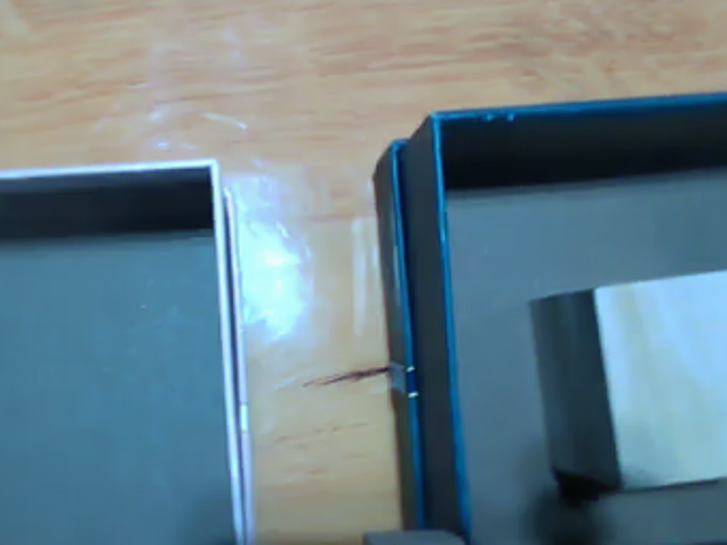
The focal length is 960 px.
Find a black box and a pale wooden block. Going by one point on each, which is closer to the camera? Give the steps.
Black box: pixel (550, 199), depth ≈ 35.1 cm
Pale wooden block: pixel (689, 336), depth ≈ 28.6 cm
Compare the depths: 28.6 < 35.1
Closer: pale wooden block
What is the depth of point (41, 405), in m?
0.344
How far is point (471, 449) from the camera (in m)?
0.348
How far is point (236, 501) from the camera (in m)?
0.273
